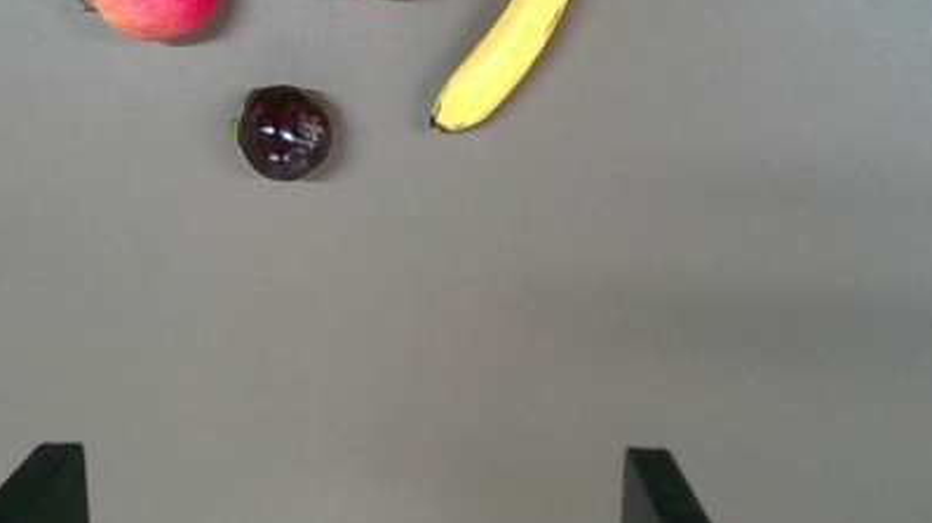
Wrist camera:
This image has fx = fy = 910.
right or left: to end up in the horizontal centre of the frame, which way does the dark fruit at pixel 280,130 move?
right
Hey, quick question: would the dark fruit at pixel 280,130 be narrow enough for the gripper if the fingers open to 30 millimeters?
no
